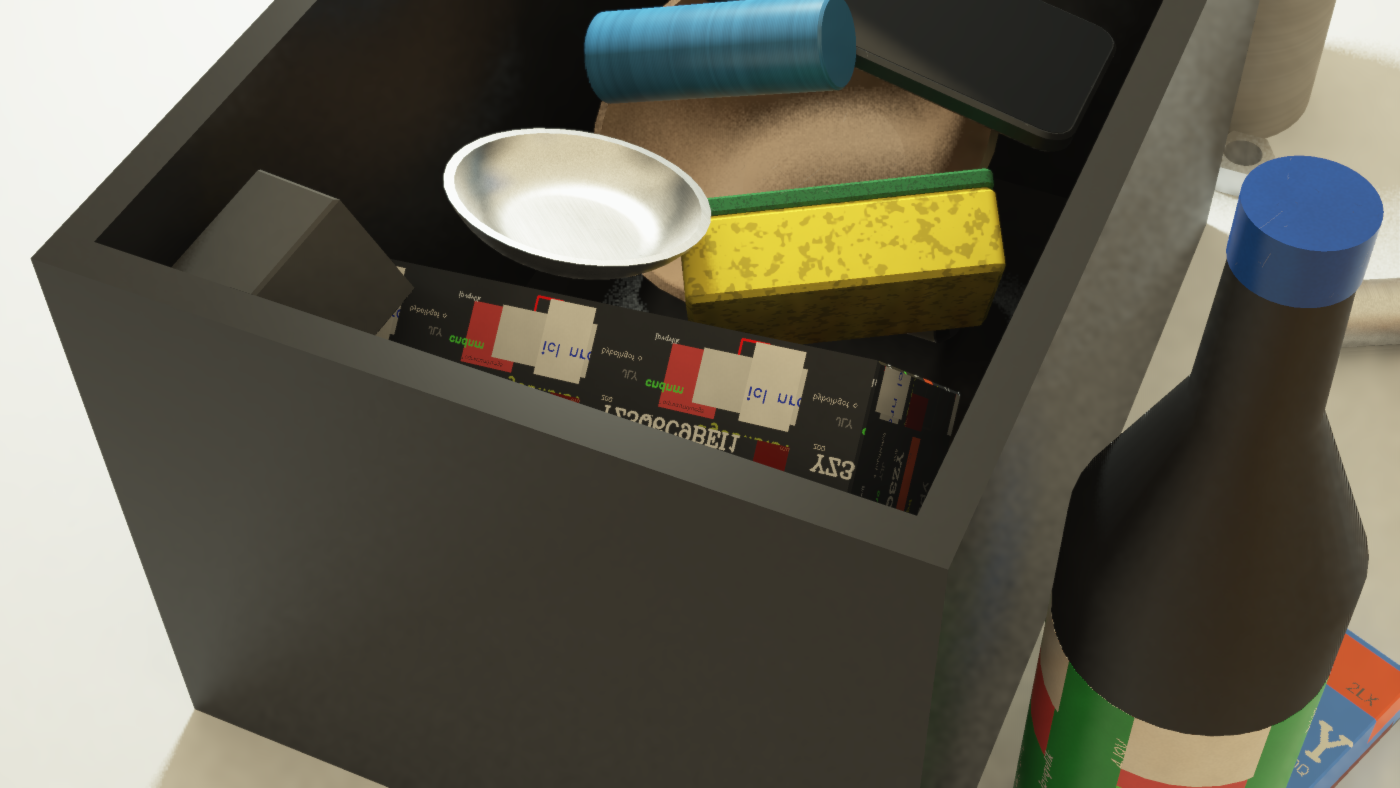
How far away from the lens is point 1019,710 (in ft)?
2.303

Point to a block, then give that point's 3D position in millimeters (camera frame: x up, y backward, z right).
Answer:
[299, 255], at (38, -560, -111)

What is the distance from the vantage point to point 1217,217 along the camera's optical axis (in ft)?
2.838

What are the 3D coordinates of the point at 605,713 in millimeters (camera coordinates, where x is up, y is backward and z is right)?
(-92, -586, -27)

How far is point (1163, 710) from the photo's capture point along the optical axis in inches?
20.31

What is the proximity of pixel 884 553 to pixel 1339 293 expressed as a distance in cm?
11.8

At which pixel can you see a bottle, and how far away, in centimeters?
(1217, 525), 48.0 centimeters

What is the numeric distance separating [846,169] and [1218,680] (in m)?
0.332

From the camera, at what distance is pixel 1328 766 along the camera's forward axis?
655 millimetres

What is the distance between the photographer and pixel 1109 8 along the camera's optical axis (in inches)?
31.19

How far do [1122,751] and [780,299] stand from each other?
0.187 metres

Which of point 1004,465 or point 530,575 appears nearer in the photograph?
point 1004,465

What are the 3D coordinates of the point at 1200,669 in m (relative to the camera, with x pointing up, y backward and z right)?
(-0.068, -0.499, 0.123)

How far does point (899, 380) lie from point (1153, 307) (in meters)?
0.223

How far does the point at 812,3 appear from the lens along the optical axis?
66.8 centimetres

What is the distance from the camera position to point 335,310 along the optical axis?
1.884 ft

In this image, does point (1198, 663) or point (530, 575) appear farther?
point (530, 575)

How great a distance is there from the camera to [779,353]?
0.556 metres

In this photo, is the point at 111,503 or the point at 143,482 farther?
the point at 111,503
